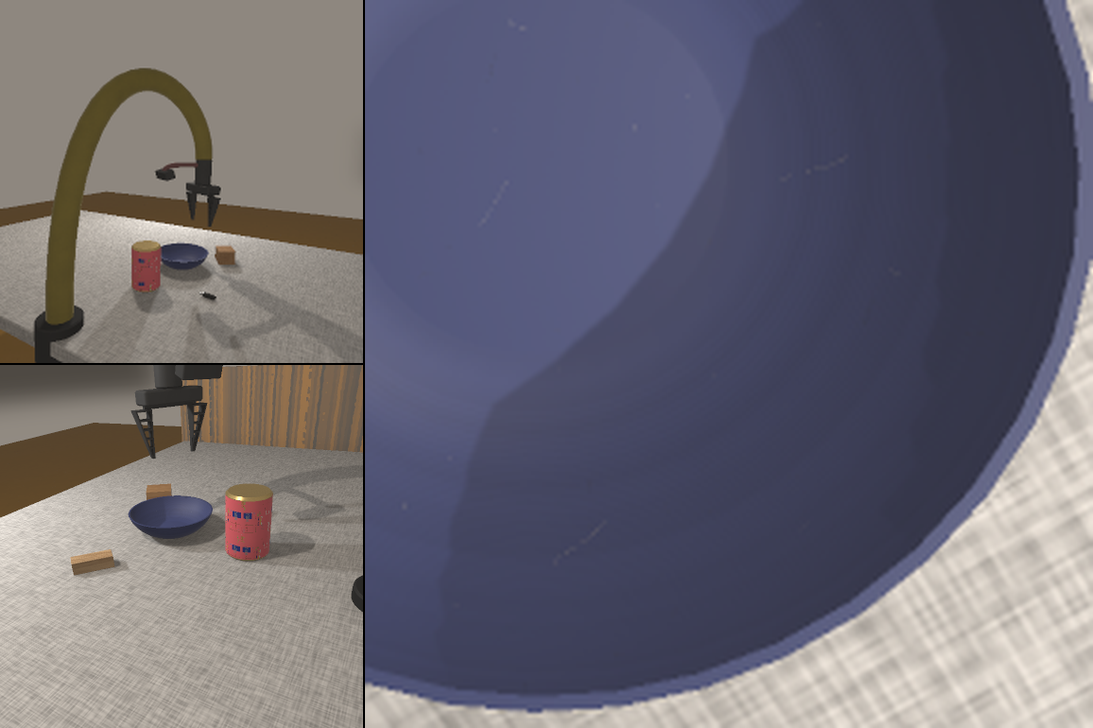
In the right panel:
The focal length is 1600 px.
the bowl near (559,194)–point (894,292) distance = 59 mm
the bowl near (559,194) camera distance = 276 mm
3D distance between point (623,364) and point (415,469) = 42 mm
